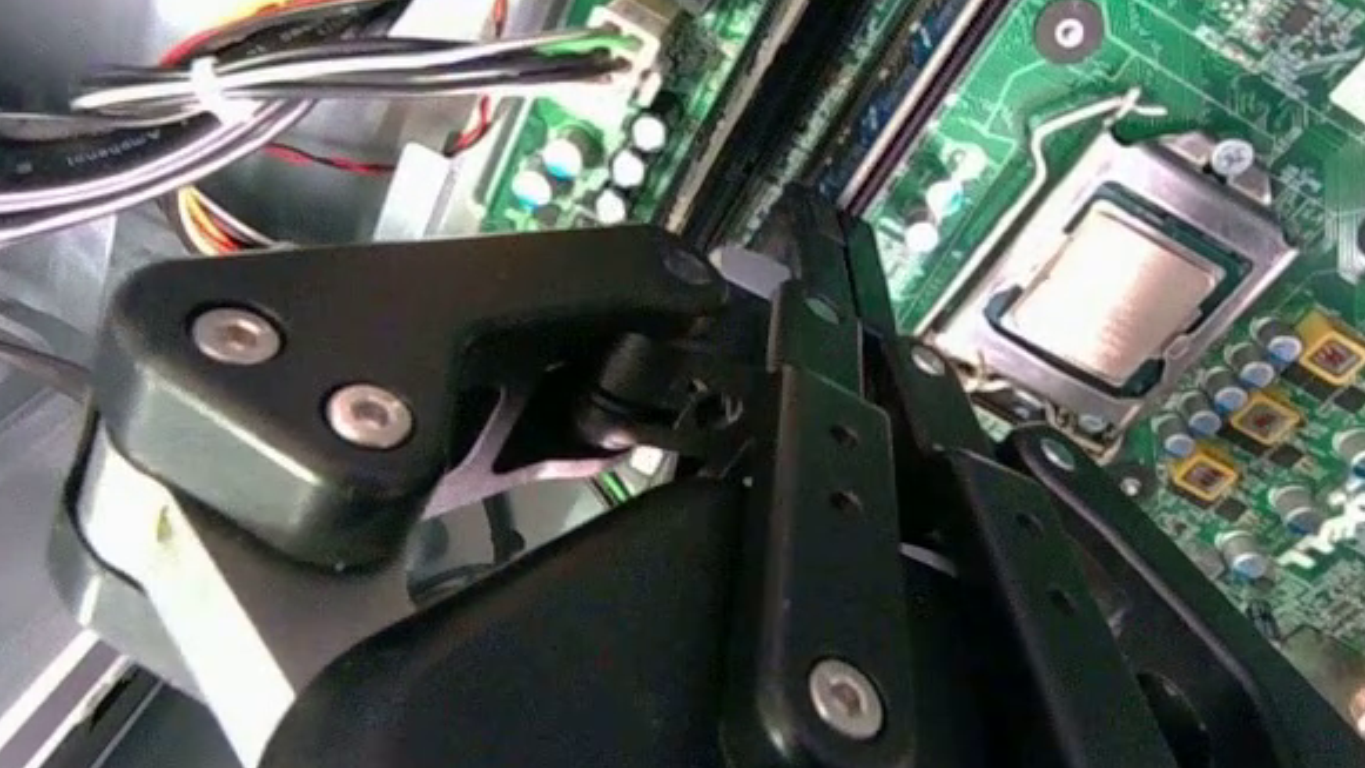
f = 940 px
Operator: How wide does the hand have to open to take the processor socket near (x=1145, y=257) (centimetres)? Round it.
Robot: 6 cm
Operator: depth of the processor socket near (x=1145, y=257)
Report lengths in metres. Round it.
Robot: 0.18 m
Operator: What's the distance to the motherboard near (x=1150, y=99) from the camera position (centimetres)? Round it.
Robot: 17 cm
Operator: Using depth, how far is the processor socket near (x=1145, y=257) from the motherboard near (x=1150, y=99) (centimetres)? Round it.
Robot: 3 cm
